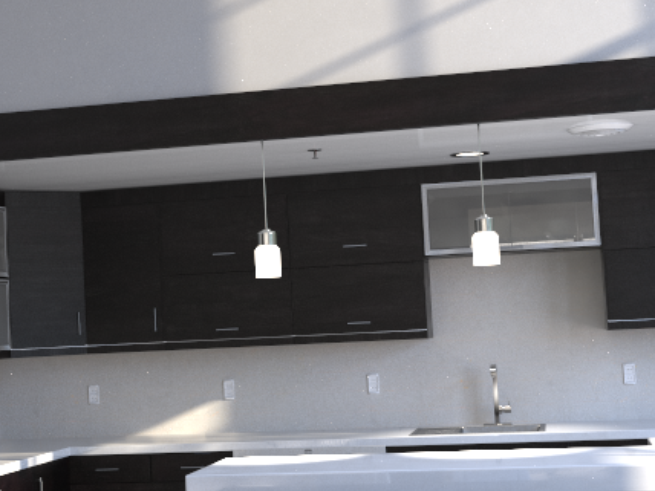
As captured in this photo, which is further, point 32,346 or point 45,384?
point 45,384

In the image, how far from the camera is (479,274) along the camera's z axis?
7492mm

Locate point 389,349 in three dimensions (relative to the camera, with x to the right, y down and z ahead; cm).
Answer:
(34, 58, 755)

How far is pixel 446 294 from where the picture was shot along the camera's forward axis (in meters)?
7.51

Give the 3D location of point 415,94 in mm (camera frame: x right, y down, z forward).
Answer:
(335, -581, 5223)

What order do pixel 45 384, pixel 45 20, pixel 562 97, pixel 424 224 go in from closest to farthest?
pixel 562 97 < pixel 45 20 < pixel 424 224 < pixel 45 384

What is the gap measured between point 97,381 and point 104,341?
0.44 metres

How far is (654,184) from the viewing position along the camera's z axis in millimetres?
7041

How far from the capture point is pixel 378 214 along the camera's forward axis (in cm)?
726

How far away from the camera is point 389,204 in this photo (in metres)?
7.26

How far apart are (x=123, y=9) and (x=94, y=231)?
7.50ft

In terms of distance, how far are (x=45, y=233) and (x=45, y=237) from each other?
0.03m

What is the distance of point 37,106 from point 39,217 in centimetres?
197

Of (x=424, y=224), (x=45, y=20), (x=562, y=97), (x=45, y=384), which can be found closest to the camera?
(x=562, y=97)

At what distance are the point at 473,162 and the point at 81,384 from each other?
2.60 metres

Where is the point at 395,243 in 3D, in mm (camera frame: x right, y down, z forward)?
(359, -9, 7241)

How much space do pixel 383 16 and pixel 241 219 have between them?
2328mm

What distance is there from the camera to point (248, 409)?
766cm

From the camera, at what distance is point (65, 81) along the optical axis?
18.0 feet

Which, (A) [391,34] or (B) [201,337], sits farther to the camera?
(B) [201,337]

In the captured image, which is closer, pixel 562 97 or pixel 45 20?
pixel 562 97

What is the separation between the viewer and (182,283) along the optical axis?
7.42 meters

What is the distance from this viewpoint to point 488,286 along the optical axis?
748 cm
